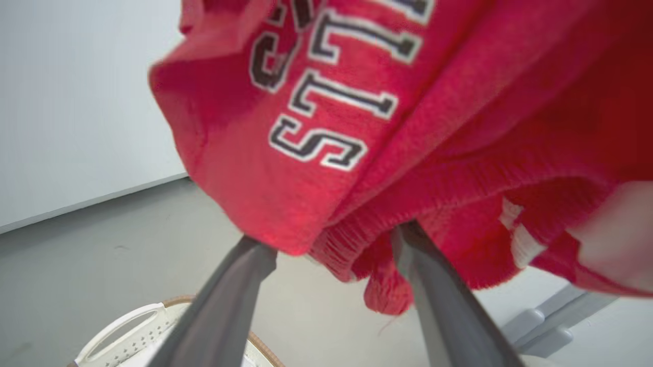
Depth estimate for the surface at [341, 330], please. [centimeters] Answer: Approximately 65.2cm.
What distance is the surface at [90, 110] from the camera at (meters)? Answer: I'd say 0.470m.
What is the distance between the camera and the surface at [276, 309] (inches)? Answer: Close to 25.6in.
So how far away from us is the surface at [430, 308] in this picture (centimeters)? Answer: The depth is 6.5cm.
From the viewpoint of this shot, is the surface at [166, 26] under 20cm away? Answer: no
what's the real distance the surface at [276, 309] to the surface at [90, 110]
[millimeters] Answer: Approximately 595mm.
